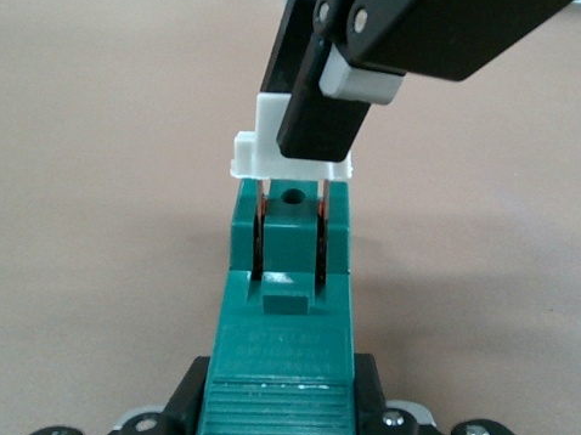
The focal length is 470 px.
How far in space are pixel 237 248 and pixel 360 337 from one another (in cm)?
6.1

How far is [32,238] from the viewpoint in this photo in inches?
8.47

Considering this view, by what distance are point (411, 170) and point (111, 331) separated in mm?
171

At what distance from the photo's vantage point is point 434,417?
0.158 m

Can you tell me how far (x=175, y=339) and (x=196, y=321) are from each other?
10mm

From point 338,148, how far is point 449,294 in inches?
3.66

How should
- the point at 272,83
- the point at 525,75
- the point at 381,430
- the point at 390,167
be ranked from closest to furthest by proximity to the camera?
the point at 381,430 → the point at 272,83 → the point at 390,167 → the point at 525,75

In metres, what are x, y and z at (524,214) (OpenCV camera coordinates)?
(0.120, -0.002, 0.235)

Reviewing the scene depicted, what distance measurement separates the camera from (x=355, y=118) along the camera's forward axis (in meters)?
0.131

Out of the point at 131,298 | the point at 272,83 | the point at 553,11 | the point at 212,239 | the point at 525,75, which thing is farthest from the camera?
the point at 525,75

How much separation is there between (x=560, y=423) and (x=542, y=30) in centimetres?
40.4

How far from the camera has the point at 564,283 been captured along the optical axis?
0.660 feet

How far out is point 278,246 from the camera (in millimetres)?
157

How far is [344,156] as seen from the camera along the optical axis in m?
0.144

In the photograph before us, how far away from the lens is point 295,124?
0.131m

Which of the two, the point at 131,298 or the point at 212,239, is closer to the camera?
the point at 131,298

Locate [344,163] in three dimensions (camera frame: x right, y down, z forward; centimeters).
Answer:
(1.8, -1.8, 15.3)

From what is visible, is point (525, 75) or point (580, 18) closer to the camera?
point (525, 75)

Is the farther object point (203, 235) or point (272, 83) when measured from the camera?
point (203, 235)

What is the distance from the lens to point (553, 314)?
189mm

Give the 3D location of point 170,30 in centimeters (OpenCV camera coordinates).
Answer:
(-10.1, -15.8, 39.7)

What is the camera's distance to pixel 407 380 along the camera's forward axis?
6.58 inches

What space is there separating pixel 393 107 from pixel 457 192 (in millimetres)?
91
